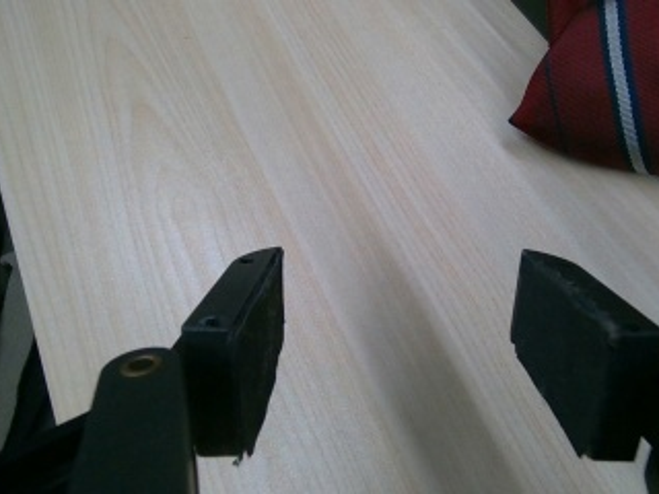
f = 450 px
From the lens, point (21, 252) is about 0.191 m away.
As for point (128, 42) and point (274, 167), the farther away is point (128, 42).
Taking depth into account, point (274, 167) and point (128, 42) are 0.102 m apart.
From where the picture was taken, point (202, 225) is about 0.178 m away.
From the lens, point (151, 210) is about 0.184 m away.
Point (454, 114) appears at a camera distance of 0.171 m.
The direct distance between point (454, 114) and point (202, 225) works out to 0.107 m.
